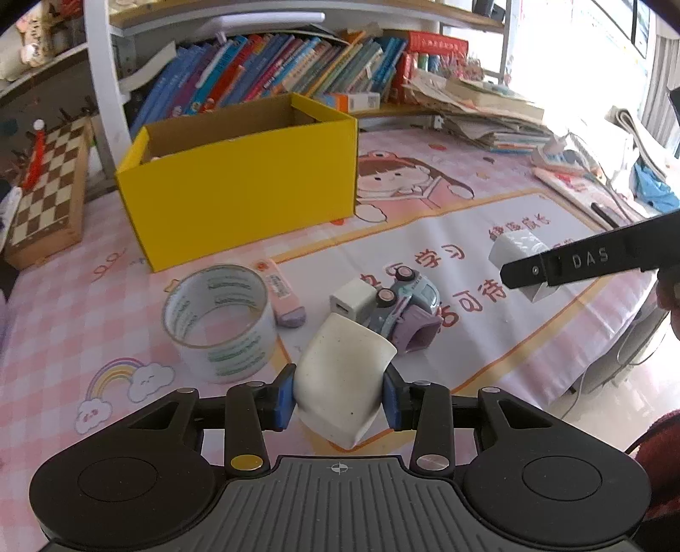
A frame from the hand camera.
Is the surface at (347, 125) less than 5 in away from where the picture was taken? no
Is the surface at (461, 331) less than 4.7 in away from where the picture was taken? no
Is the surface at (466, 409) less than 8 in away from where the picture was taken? yes
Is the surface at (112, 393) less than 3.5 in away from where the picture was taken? no
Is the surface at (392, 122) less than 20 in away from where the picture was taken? no
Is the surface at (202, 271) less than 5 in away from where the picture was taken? no
